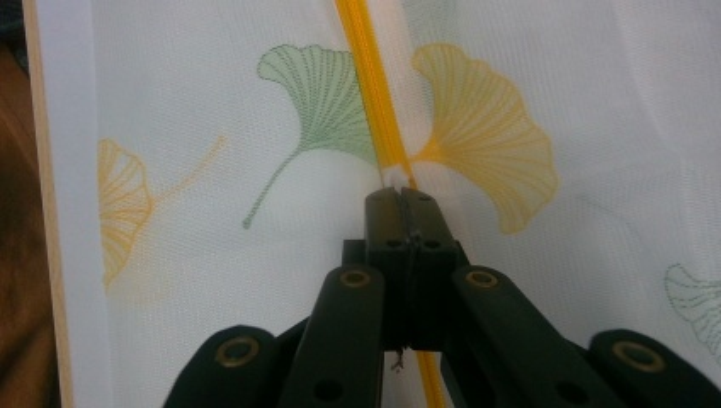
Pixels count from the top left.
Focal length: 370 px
Checking: how far is the white sheet located at column 65, row 170 from my camera right now? Roughly is fine. -> About 123 mm.
i need the depth for the spot at column 636, row 266
Roughly is fine. -> About 118 mm from the camera.
Estimate how far from the lens the cloth located at column 613, row 102 is. Roughly is fine. -> Around 125 mm.
